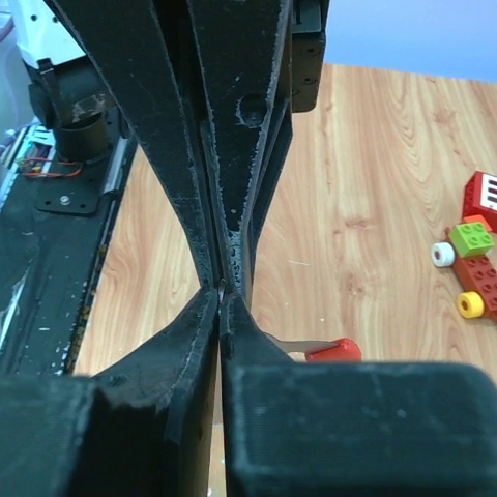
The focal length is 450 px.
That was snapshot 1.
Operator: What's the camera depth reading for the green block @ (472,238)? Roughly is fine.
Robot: 478 mm
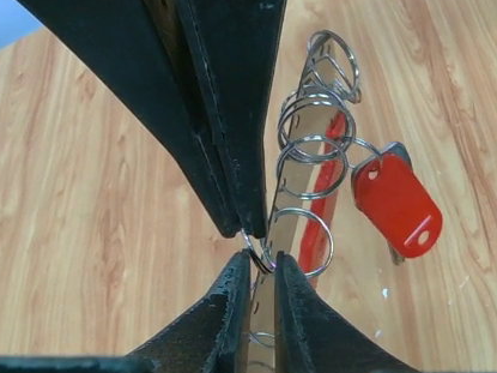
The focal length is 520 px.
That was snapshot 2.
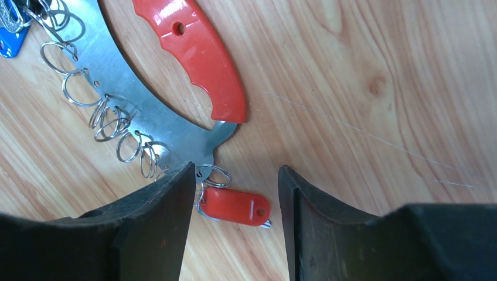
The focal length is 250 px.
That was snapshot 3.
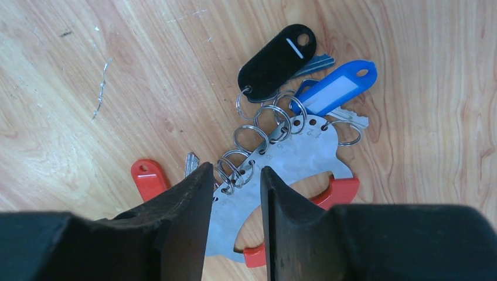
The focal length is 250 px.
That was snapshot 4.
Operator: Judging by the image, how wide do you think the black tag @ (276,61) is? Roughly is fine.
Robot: 22 mm
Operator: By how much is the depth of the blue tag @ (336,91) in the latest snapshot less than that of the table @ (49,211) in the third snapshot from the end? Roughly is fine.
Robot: 388 mm
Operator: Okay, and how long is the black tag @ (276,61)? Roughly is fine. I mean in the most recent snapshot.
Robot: 49 mm
